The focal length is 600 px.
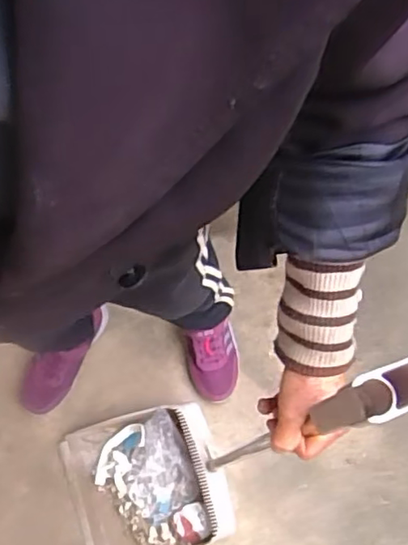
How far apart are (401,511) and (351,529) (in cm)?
9.5

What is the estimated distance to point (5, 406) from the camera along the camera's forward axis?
105.4cm

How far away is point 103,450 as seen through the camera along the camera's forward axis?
1038mm

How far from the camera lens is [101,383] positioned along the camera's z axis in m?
1.11

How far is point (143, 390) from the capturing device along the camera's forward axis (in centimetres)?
111.2

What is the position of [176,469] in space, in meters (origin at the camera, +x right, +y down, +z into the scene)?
(-0.048, 0.350, 1.028)

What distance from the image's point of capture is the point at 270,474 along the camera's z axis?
3.531 ft

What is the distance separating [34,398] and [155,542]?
1.099 ft

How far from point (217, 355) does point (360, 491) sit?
1.161ft

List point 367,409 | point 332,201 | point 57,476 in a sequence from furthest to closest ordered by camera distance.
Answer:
point 57,476 → point 332,201 → point 367,409

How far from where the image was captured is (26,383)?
1.06 m

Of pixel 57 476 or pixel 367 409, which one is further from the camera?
pixel 57 476

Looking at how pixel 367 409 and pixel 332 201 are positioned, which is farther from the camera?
pixel 332 201

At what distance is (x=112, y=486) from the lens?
1.00 meters

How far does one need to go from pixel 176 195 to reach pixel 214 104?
0.04 meters

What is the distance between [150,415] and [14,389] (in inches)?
10.13

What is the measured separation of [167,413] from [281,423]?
0.59 meters

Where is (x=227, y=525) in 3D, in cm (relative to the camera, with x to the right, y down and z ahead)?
(4.0, 41.8, 95.0)

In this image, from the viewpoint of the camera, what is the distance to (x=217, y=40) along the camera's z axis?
186mm

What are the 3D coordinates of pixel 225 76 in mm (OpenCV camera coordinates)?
(6, -57, 194)

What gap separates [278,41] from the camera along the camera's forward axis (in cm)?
18.5

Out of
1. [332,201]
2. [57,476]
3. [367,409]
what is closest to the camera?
[367,409]
